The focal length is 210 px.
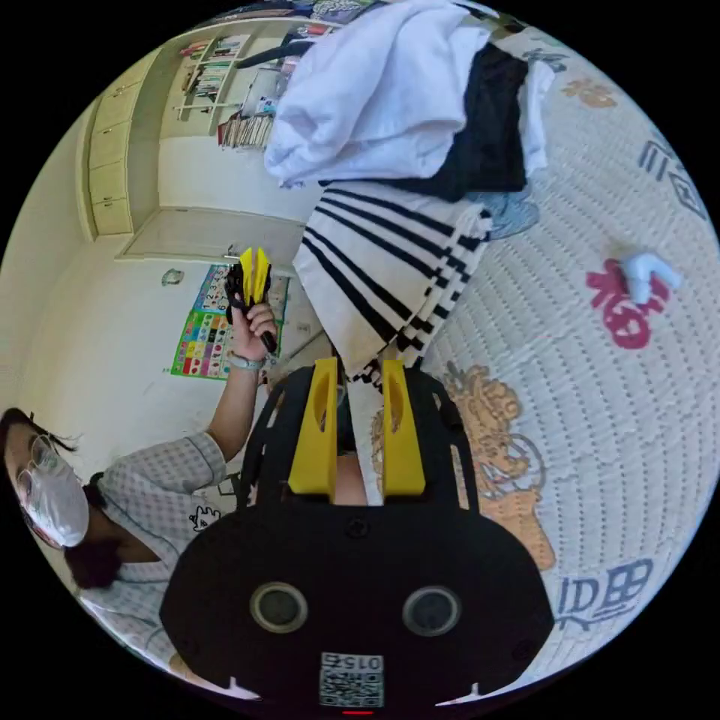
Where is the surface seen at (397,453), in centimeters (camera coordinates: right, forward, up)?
(1.4, 6.9, -3.1)

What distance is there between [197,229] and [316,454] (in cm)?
269.3

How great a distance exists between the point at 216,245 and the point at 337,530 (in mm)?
2395

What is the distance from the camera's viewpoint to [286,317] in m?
1.584

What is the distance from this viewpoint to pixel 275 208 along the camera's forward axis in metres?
2.017

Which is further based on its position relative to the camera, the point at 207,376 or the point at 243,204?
the point at 243,204

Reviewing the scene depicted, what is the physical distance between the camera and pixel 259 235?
188.1 centimetres

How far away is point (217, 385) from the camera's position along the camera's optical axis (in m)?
1.156

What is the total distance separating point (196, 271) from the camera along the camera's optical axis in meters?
1.389

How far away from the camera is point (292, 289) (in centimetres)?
173.9

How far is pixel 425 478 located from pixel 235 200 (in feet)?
9.864

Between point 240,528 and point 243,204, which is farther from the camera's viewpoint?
point 243,204

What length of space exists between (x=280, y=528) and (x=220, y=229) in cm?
266.7

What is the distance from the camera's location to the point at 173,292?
4.039 ft

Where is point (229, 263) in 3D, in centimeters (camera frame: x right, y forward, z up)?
(-115.3, 155.7, 91.4)

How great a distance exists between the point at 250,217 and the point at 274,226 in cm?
34.0

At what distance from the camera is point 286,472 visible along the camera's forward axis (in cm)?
6.3

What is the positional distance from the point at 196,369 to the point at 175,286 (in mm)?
802

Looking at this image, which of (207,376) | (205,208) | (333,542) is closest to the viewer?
(333,542)

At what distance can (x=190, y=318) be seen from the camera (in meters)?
1.234

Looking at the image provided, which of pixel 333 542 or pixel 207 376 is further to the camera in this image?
pixel 207 376

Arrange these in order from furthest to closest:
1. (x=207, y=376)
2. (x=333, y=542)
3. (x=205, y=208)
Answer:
(x=205, y=208) → (x=207, y=376) → (x=333, y=542)

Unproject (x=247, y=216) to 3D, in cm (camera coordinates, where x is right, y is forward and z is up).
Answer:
(-131.8, 195.5, 179.2)
